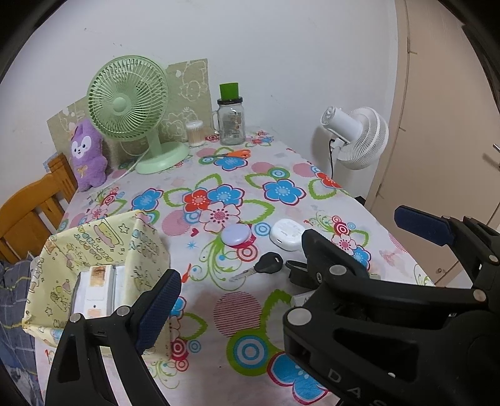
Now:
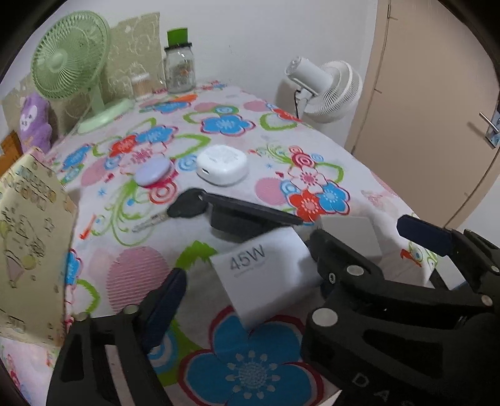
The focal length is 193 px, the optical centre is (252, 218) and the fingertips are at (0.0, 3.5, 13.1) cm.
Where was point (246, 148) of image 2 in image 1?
[302, 219]
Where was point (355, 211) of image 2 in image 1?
[373, 268]
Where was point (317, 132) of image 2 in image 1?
[351, 198]
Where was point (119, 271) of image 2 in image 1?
[223, 307]
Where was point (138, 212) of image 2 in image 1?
[231, 266]
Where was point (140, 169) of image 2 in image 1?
[222, 229]
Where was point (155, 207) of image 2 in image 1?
[244, 264]
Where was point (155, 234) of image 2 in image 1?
[247, 283]
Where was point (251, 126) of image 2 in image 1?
[303, 194]
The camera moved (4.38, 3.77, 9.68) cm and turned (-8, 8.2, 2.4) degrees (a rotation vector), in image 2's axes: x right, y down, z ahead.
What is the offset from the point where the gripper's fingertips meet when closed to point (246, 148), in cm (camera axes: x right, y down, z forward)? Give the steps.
Match in image 1: (302, 219)
Lens distortion: small
Corrected for the turn = (302, 219) rotated by (8, -8.2, -2.4) degrees = (273, 191)
Disparity in y = 191 - 148 = 43 px
Pixels from centre = 191 - 218 = -27 px
Depth = (focal length × move down - pixels from centre × move ahead) / disparity = (193 × 3.77 - (-27) × 9.68) / 43 = (727.61 - (-261.36)) / 43 = 988.97 / 43 = 23.0 cm
Right of the camera ≈ -0.7 cm
Down from the camera ≈ -8.7 cm
Offset = (right, down, depth) - fingertips = (-0.7, -8.7, 23.0) - (0.0, 3.5, 13.1) = (-0.7, -12.2, 9.9) cm
Is that point where the fingertips would close? no
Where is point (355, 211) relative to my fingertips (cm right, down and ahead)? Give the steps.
Match in image 1: (373, 268)
Lens distortion: too large to triangulate
Estimated depth ≈ 16.8 cm
Right of the camera ≈ 10.1 cm
Down from the camera ≈ -0.6 cm
Offset = (right, down, depth) - fingertips = (10.1, -0.6, 16.8) - (0.0, 3.5, 13.1) = (10.1, -4.1, 3.7) cm
Is that point where the fingertips would close? no
